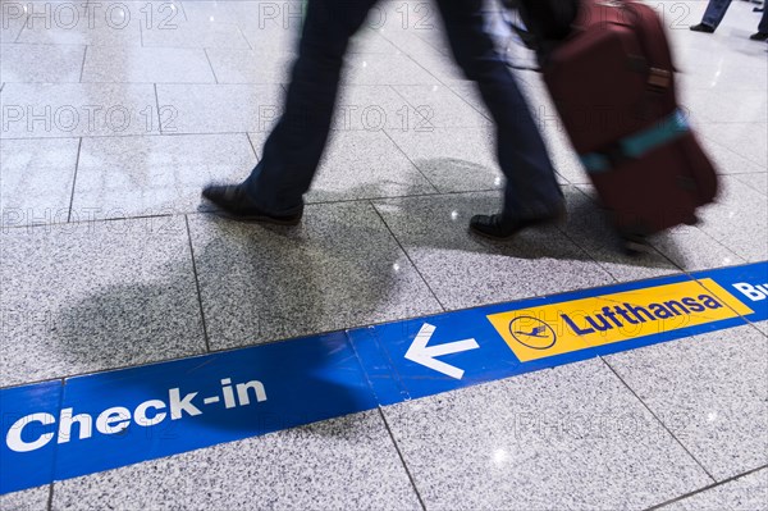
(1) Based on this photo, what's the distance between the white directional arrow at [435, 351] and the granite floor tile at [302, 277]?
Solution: approximately 43cm
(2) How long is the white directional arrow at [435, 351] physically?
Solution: approximately 16cm
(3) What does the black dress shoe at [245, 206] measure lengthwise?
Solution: approximately 29cm
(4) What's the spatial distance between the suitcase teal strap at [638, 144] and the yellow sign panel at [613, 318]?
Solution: approximately 48cm
